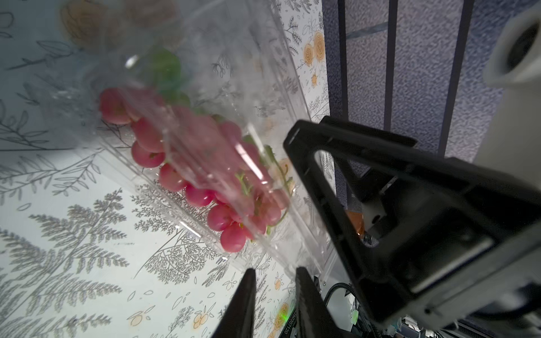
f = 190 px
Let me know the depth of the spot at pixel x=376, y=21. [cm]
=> roughly 33.2 cm
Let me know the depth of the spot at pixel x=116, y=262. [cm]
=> roughly 13.5 cm
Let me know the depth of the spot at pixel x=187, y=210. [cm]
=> roughly 17.3 cm
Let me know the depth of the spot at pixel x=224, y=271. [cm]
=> roughly 21.6 cm
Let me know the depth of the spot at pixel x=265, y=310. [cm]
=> roughly 28.8 cm
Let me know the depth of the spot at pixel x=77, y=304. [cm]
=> roughly 12.2 cm
